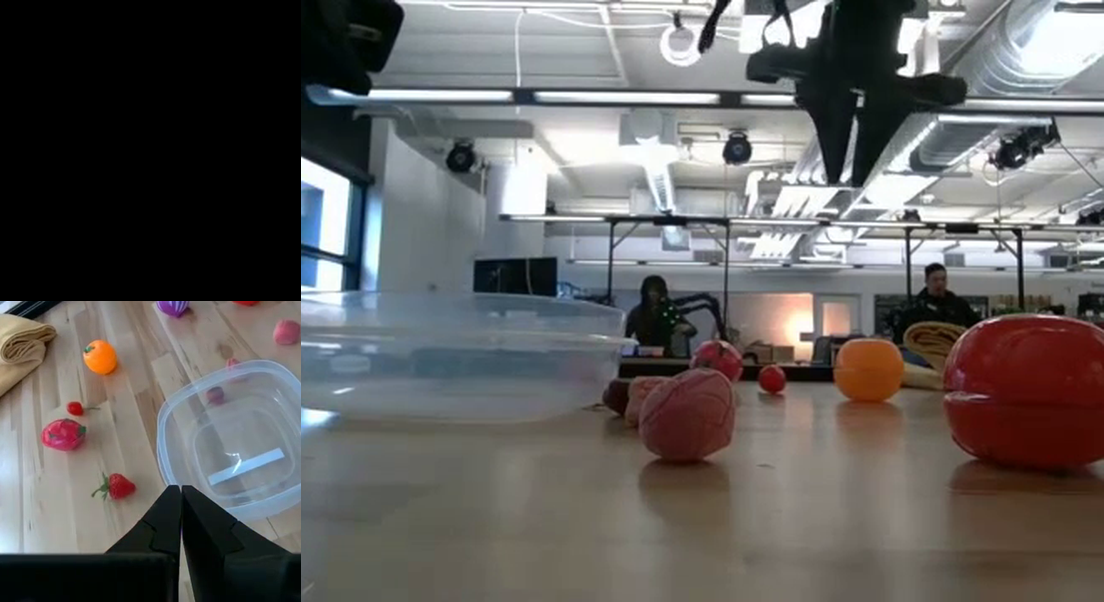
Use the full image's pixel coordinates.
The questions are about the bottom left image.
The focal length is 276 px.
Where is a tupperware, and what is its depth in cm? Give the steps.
Location: (247, 440)
Edge pixels: (219, 370), (268, 516)
Apparent size = √((268 - 219)² + (516 - 370)²) = 154 px
Real size ≈ 17.4 cm
Depth = focal length · real size / apparent size = 276 · 17.4 / 154 = 31.2 cm
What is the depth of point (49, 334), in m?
0.578
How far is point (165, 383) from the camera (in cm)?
40.9
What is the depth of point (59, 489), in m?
0.398
